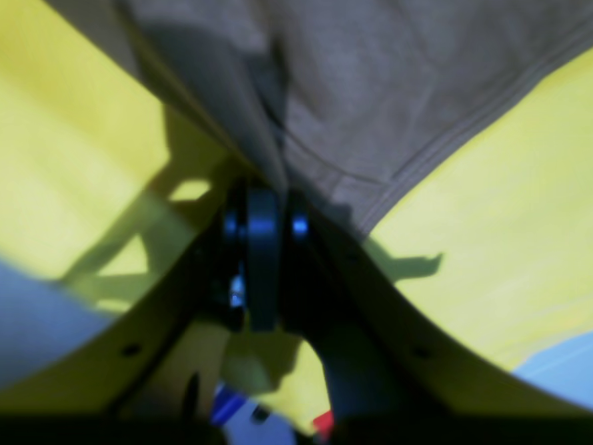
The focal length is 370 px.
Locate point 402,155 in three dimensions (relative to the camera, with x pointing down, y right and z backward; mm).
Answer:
(-24, 37, -131)

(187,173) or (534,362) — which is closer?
(187,173)

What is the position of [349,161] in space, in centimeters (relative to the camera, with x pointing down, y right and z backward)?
(-2.1, 1.8, -12.5)

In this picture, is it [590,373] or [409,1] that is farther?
[590,373]

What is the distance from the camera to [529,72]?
0.416 ft

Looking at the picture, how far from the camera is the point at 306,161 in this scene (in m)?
0.124

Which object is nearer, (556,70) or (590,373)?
(556,70)

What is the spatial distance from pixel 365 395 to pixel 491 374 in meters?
0.022

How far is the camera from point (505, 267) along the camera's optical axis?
7.35 inches

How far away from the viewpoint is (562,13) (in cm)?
11.7

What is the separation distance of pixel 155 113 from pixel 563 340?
276mm

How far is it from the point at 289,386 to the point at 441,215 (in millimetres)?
129

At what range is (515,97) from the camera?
0.131 meters

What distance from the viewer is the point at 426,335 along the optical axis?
0.063 meters

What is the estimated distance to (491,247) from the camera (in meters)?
0.176

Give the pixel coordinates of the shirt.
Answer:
(376, 77)

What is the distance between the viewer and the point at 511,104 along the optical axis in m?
0.132
